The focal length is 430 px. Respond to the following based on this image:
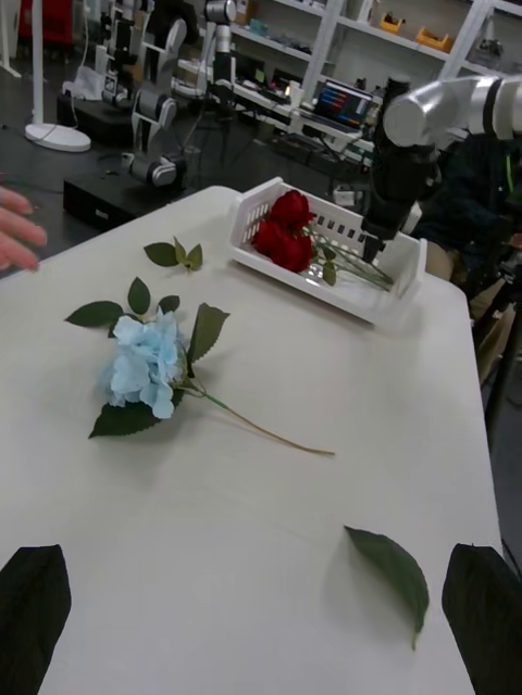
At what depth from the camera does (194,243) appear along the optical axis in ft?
2.791

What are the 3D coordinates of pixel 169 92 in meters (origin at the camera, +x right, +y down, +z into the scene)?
(-0.467, -1.335, 2.206)

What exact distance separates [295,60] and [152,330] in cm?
611.3

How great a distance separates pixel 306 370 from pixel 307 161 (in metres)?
4.894

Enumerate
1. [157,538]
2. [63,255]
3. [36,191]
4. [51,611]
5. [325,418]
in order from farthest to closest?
[36,191]
[63,255]
[325,418]
[157,538]
[51,611]

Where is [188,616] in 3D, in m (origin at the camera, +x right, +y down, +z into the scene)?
(-0.056, 0.214, 0.336)

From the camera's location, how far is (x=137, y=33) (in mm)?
2134

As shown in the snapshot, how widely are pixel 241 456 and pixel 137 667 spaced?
21.5 cm

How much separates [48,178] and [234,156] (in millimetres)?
2105

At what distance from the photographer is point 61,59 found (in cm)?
520.0

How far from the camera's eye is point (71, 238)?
85.98 inches

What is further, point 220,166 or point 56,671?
point 220,166

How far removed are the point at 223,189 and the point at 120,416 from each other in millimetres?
877

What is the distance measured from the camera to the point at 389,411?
24.19 inches

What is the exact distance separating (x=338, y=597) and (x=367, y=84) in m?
6.214

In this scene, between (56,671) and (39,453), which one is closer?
(56,671)

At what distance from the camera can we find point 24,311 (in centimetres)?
55.8

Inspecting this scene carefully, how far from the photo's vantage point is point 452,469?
0.557 meters

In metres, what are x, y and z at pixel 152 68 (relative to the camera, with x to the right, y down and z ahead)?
(-0.522, -1.380, 2.082)

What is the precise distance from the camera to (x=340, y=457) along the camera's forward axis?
0.516 m

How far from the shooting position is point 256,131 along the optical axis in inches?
207.45

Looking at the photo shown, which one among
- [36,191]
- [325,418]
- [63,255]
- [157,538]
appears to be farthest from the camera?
[36,191]

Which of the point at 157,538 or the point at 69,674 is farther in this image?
the point at 157,538
